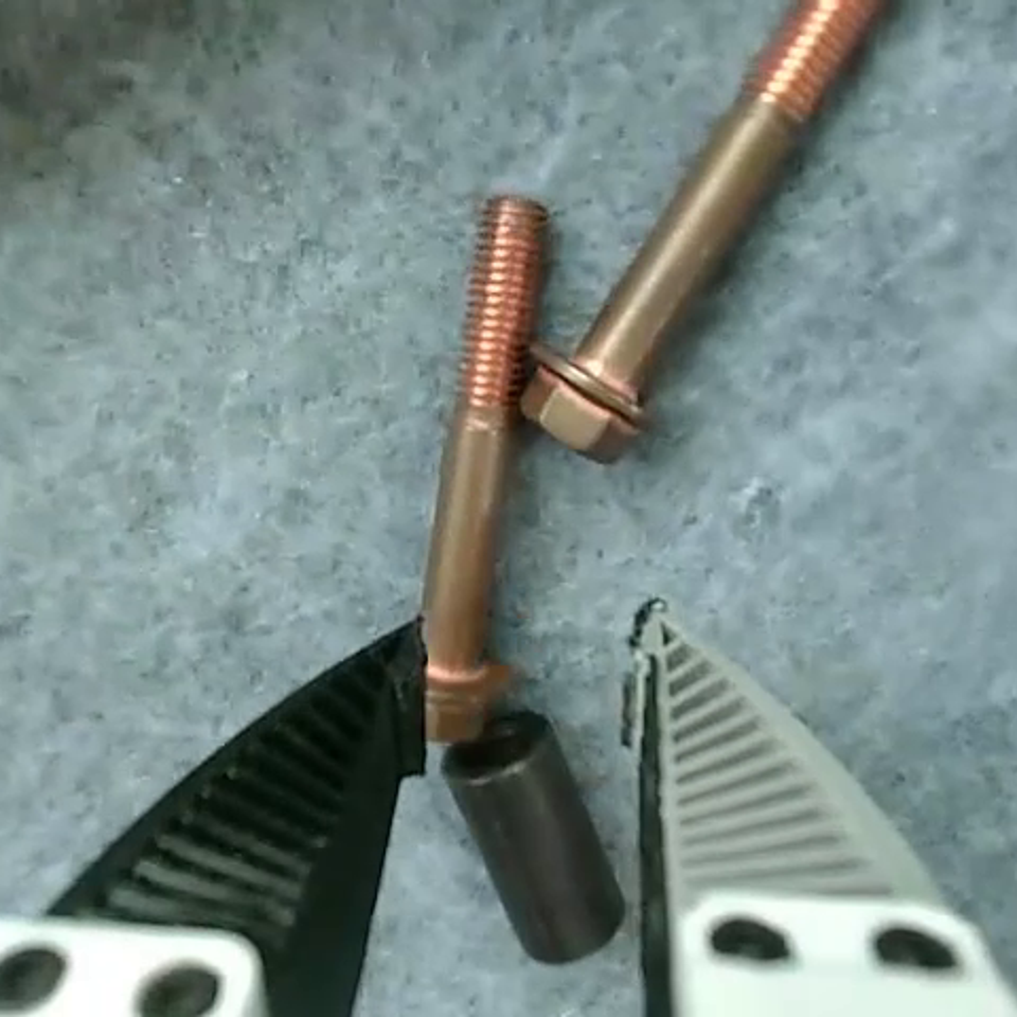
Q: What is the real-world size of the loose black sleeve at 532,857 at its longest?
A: Roughly 3.6 centimeters at its longest.
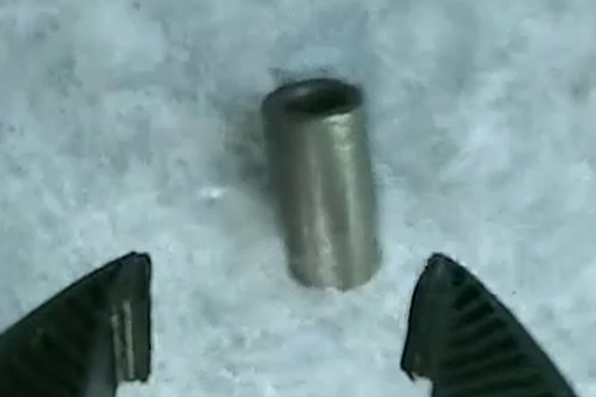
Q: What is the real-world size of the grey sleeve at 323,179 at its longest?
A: Roughly 3.7 centimeters at its longest.
